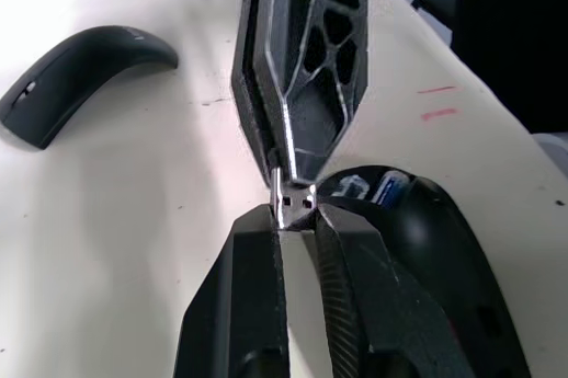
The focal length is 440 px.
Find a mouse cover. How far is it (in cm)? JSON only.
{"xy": [83, 83], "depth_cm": 25.1}
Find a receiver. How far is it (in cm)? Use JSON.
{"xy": [294, 203], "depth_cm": 9.6}
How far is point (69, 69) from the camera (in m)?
0.25
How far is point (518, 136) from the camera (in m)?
0.23
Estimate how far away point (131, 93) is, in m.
0.27
